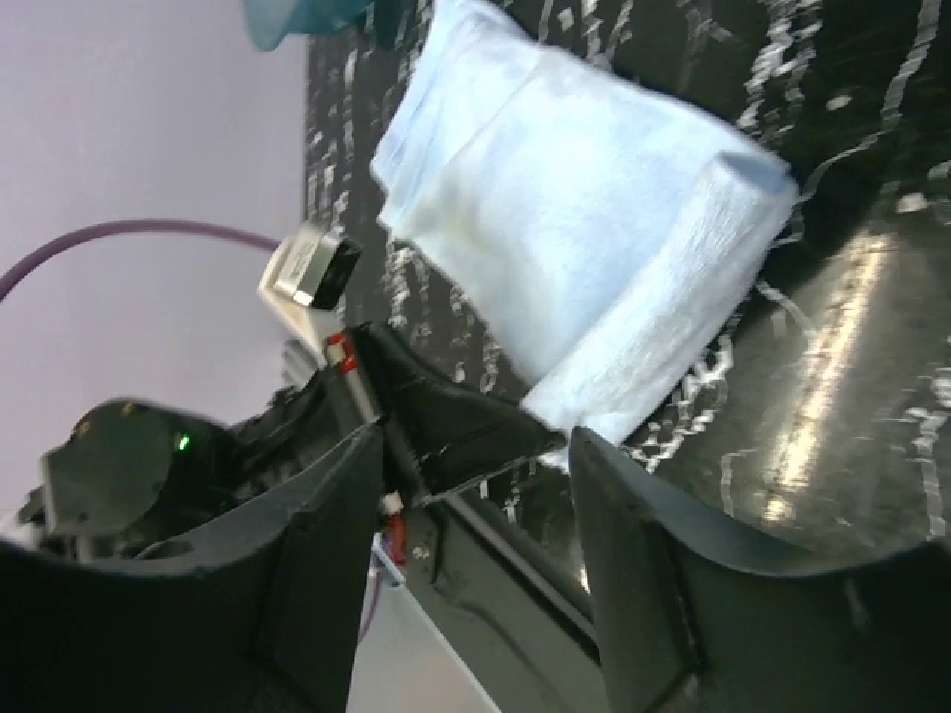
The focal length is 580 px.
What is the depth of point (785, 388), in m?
0.253
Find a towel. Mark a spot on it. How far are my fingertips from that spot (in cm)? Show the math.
Where the fingertips would meet: pixel (474, 438), depth ~ 14.9 cm
Towel: pixel (602, 219), depth ~ 29.3 cm
Forward = object depth - fingertip depth = 29.3 - 14.9 = 14.4 cm
Right of the fingertips ~ 6.3 cm
Down from the fingertips ~ -9.2 cm
Distance = sqrt(forward**2 + right**2 + down**2) = sqrt(14.4**2 + 6.3**2 + (-9.2)**2) = 18.2 cm
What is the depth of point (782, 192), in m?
0.222
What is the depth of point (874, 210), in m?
0.217
